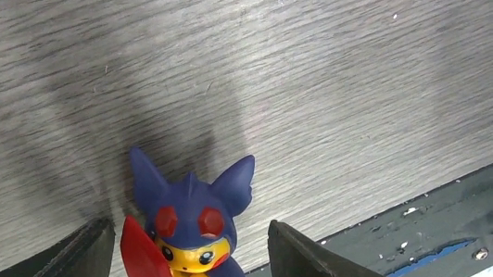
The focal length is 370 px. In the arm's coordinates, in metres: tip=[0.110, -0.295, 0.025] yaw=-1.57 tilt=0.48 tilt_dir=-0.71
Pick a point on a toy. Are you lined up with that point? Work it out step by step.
Toy: at (179, 260)
Where the gripper would land: (189, 224)
Gap right in the picture ≈ -0.010 m
Gap up in the picture ≈ 0.001 m
Picture right, in the arm's axes = (cos(yaw), sin(yaw)) = (cos(-1.57), sin(-1.57)) = (0.001, -1.000)
Picture up, in the arm's axes = (-sin(yaw), cos(yaw)) = (1.000, 0.001)
Move = gap right · picture right + gap up · picture up = -0.010 · (0.001, -1.000) + 0.001 · (1.000, 0.001) = (0.001, 0.010) m
Target = tip + move = (0.110, -0.295) + (0.001, 0.010) = (0.111, -0.285) m
Distance to move = √(0.001² + 0.010²) = 0.010 m
Lined up (within 0.02 m)? 0.010 < 0.02, so yes
